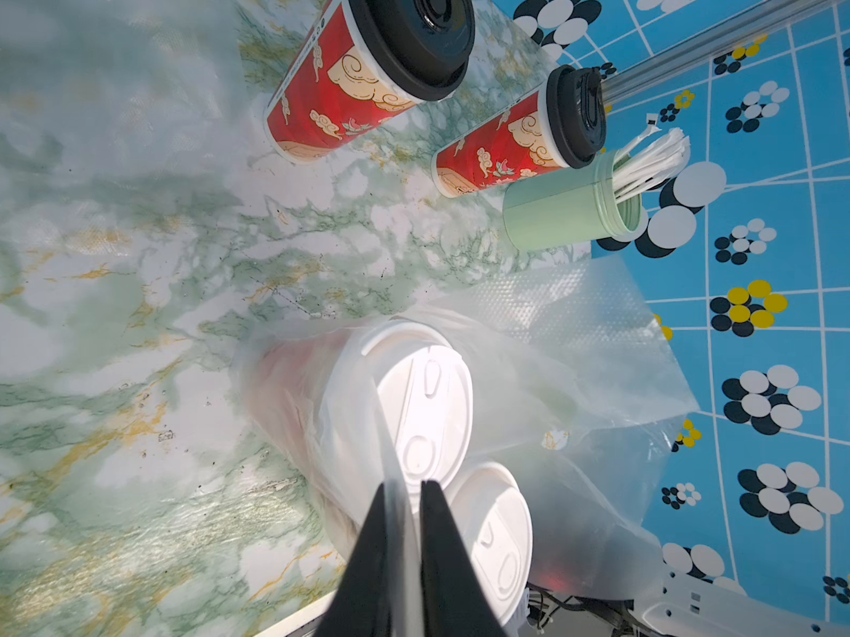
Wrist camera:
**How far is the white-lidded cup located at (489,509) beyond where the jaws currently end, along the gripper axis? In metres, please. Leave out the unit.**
0.059

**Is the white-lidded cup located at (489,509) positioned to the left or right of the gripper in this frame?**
right

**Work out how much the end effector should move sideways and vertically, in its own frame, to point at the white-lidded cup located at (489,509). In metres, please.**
right: 0.047, down: 0.090

